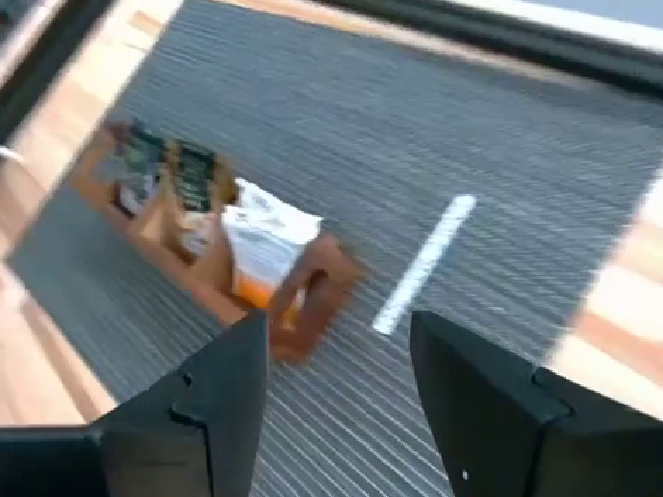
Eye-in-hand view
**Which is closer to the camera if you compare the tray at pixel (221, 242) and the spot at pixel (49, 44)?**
tray at pixel (221, 242)

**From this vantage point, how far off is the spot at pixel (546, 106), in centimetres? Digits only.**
29.6

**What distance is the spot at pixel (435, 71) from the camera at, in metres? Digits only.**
0.338

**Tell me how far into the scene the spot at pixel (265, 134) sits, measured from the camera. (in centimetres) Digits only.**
38.4

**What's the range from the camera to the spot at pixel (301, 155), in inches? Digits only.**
14.2

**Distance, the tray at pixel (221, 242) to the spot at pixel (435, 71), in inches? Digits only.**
7.8

